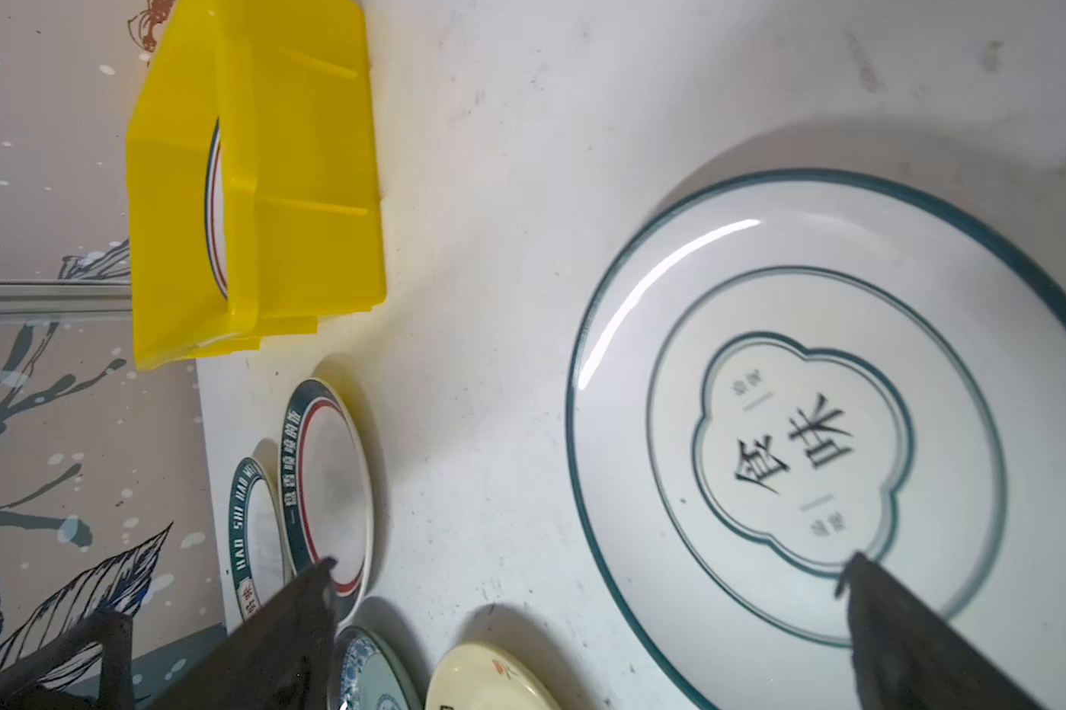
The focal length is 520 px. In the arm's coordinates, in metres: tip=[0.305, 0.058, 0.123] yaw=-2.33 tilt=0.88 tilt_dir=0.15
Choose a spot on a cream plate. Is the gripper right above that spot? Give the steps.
Cream plate: at (842, 380)
Where the gripper would land: (813, 459)
Offset right in the picture ≈ 0.010 m
Offset up in the picture ≈ 0.026 m
Picture right, in the arm's axes = (cos(yaw), sin(yaw)) = (cos(-2.33), sin(-2.33)) = (-0.688, -0.725)
Picture up, in the arm's axes = (-sin(yaw), cos(yaw)) = (0.725, -0.688)
Move = offset right × picture right + offset up × picture up = 0.010 × (-0.688, -0.725) + 0.026 × (0.725, -0.688) = (0.012, -0.025) m
New position = tip + move = (0.305, 0.058) + (0.012, -0.025) = (0.317, 0.033) m
Distance to move = √(0.012² + (-0.025)²) = 0.028 m
Lined up (within 0.02 m)? 0.028 ≥ 0.02, so no
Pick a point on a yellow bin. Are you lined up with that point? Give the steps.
Yellow bin: at (253, 164)
Where the gripper would land: (813, 459)
Offset right in the picture ≈ -0.286 m
Offset up in the picture ≈ 0.130 m
Picture right, in the arm's axes = (cos(yaw), sin(yaw)) = (cos(-2.33), sin(-2.33)) = (-0.688, -0.725)
Picture up, in the arm's axes = (-sin(yaw), cos(yaw)) = (0.725, -0.688)
Move = offset right × picture right + offset up × picture up = -0.286 × (-0.688, -0.725) + 0.130 × (0.725, -0.688) = (0.291, 0.118) m
New position = tip + move = (0.305, 0.058) + (0.291, 0.118) = (0.596, 0.176) m
Distance to move = √(0.291² + 0.118²) = 0.314 m
Lined up (within 0.02 m)? 0.314 ≥ 0.02, so no
